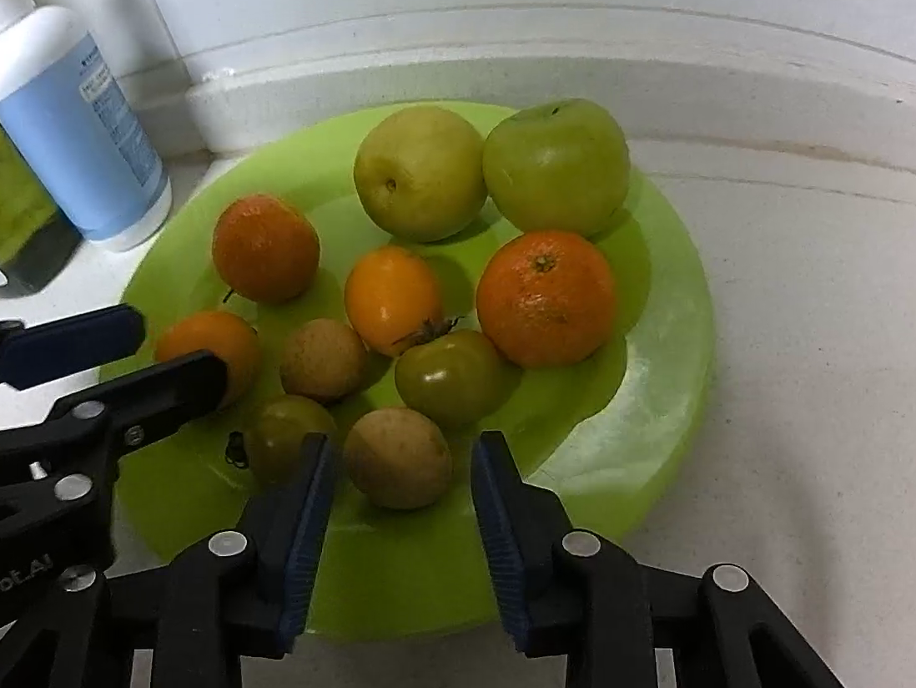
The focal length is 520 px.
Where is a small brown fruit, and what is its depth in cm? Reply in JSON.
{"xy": [397, 457], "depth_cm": 12.4}
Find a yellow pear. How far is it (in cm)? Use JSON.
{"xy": [418, 173], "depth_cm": 16.9}
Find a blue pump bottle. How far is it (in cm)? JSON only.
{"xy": [70, 127], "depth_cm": 18.8}
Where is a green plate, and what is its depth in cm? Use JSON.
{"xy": [671, 336], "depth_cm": 14.0}
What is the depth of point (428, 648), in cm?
11.8
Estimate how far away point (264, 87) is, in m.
0.24
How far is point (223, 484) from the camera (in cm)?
14.8
